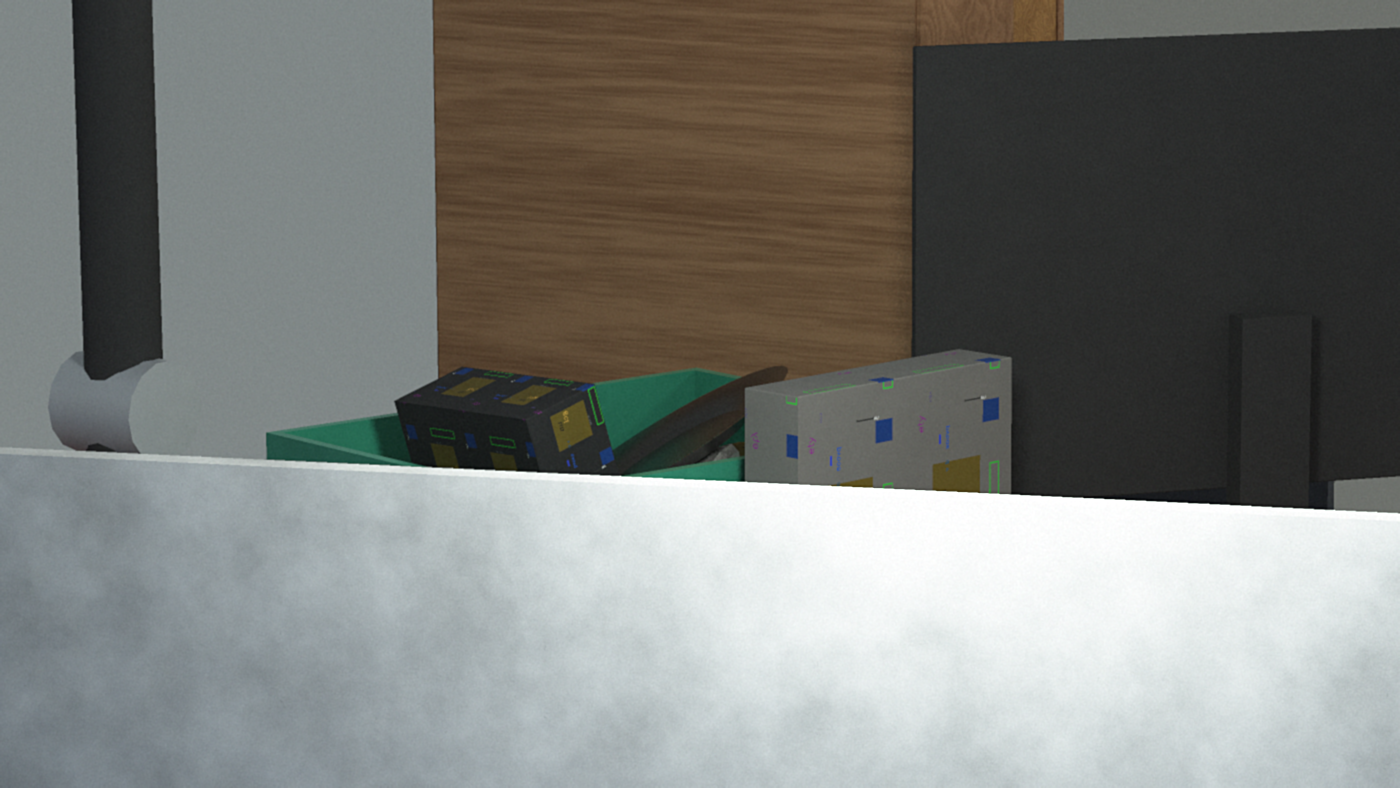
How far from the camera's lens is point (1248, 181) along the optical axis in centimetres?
360.1

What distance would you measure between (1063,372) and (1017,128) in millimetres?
185

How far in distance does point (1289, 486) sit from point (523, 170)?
71.1cm

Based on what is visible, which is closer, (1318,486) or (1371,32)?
(1371,32)

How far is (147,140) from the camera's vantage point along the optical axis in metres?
3.67

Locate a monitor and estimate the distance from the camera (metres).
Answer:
(1169,254), 3.593 metres

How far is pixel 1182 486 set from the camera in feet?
11.90

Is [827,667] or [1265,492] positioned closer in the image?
[827,667]

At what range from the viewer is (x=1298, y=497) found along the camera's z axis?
142.81 inches

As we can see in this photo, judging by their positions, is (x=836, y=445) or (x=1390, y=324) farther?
(x=1390, y=324)

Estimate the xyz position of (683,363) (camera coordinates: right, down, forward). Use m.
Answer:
(-0.013, -0.024, 3.914)

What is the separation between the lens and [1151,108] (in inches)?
140.50

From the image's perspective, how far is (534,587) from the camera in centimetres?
294.8

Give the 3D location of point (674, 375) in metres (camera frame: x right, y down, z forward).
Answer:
(-0.019, -0.014, 3.706)

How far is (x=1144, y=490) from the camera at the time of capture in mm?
3619

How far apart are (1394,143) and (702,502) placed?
91.9 centimetres

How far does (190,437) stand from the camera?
372.5 centimetres

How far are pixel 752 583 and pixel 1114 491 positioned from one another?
2.470ft
